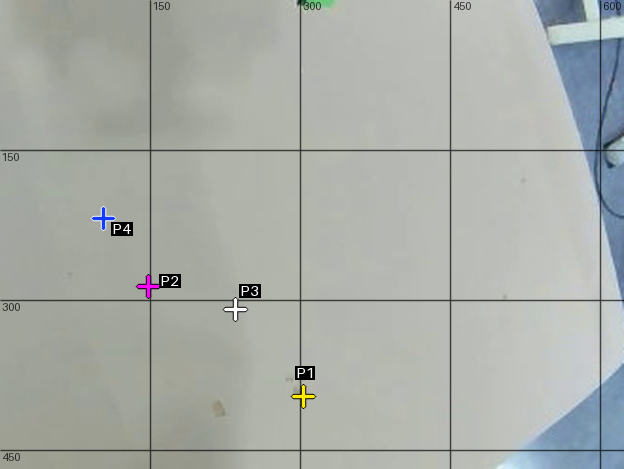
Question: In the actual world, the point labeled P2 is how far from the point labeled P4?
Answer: 0.053 m

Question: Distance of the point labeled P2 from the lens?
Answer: 0.425 m

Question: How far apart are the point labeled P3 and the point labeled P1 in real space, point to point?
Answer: 0.085 m

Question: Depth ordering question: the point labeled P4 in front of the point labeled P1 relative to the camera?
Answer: Yes

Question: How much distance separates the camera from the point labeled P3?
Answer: 0.451 m

